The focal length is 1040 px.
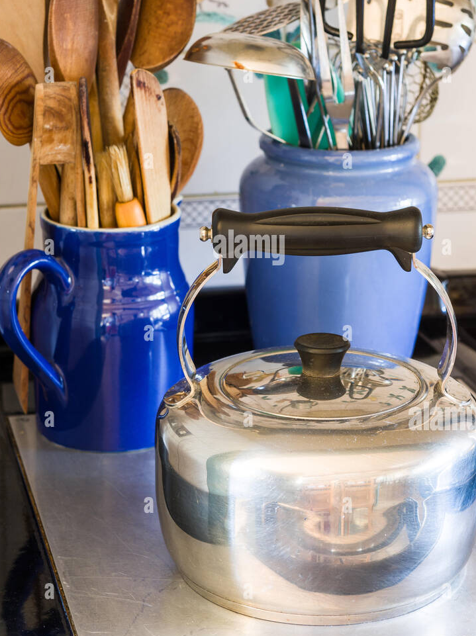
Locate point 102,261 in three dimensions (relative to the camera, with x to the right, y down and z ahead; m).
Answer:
(-0.10, -0.04, 0.79)

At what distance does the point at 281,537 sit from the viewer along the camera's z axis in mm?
587

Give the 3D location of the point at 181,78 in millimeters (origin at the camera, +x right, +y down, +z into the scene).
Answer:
(-55, -233, 1009)

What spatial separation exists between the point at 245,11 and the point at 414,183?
0.29 metres

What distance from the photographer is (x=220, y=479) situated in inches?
23.5

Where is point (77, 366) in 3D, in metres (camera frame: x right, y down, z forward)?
(-0.12, 0.04, 0.81)

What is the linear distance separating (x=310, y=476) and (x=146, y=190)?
30cm

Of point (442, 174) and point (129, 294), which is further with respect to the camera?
point (442, 174)

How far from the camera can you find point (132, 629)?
2.03 ft

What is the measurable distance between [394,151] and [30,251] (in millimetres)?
293

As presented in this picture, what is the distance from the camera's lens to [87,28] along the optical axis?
78cm

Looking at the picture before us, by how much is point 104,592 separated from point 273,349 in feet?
0.63

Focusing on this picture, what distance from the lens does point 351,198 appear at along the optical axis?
81 centimetres

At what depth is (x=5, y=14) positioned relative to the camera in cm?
81

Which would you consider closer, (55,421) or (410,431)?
(410,431)

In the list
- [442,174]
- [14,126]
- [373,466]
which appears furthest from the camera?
[442,174]

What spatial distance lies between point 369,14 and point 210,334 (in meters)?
0.36

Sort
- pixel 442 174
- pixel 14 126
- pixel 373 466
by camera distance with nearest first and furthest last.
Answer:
1. pixel 373 466
2. pixel 14 126
3. pixel 442 174

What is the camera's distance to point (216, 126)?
1031 millimetres

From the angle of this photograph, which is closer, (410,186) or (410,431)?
(410,431)

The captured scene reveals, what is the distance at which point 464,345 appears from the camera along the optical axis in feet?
3.29

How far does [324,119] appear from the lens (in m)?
0.82

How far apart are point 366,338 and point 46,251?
27 centimetres
